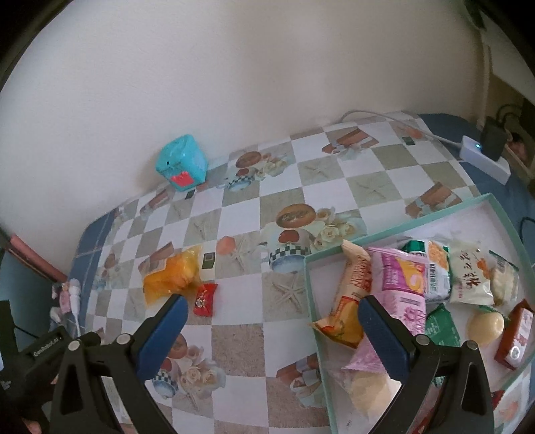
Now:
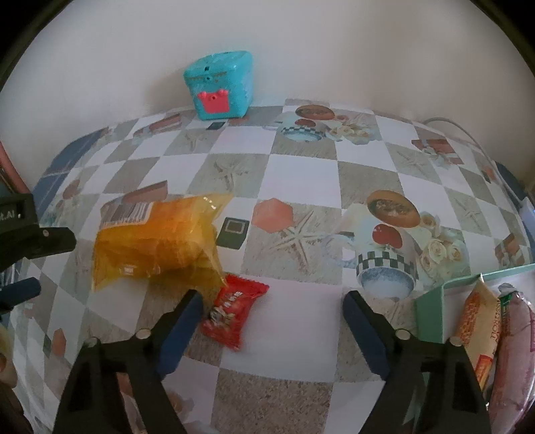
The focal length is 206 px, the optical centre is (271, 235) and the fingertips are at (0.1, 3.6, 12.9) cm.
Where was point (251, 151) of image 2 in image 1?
[211, 208]
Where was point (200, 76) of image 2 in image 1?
[166, 169]
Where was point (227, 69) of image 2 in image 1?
[180, 159]
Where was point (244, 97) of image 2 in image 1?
[199, 170]
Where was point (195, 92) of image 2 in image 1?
[168, 178]
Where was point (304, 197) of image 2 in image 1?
[240, 229]
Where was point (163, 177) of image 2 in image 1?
[169, 240]
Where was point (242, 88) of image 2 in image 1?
[195, 166]
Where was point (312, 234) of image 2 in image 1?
[244, 250]
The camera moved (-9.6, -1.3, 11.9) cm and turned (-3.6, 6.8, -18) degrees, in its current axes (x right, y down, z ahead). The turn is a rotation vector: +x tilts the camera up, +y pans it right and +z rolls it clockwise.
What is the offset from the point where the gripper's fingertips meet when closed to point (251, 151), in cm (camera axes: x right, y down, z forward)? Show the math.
Match in image 1: (211, 208)
Lens distortion: small
With the camera's turn undone = (211, 208) rotated by (3.6, -6.8, 18) degrees = (197, 171)
Parallax in x = 197 − 251 = -54 px
Pixels from centre = 197 − 271 = -74 px
Depth = (focal length × move right − pixels from centre × move ahead) / parallax = (206 × (-9.6) − (-74) × 11.9) / (-54) = (-1977.6 − (-880.6)) / (-54) = -1097 / (-54) = 20.3 cm
Right of the camera ≈ -2.1 cm
Down from the camera ≈ -8.9 cm
From the fingertips = (right, down, depth) − fingertips = (-2.1, -8.9, 20.3) − (0.1, 3.6, 12.9) = (-2.2, -12.5, 7.4) cm
Between the fingers? no
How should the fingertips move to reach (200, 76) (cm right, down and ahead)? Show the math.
Match in image 1: (166, 169)
Lens distortion: large, but it has little effect on this depth
With the camera's turn undone = (166, 169) rotated by (3.6, -6.8, 18) degrees = (161, 113)
Parallax in x = 161 − 200 = -39 px
Pixels from centre = 161 − 271 = -110 px
Depth = (focal length × move right − pixels from centre × move ahead) / parallax = (206 × (-9.6) − (-110) × 11.9) / (-39) = (-1977.6 − (-1309)) / (-39) = -668.6 / (-39) = 17.1 cm
Right of the camera ≈ -8.0 cm
Down from the camera ≈ -18.0 cm
From the fingertips = (right, down, depth) − fingertips = (-8.0, -18.0, 17.1) − (0.1, 3.6, 12.9) = (-8.1, -21.6, 4.2) cm
Between the fingers? no
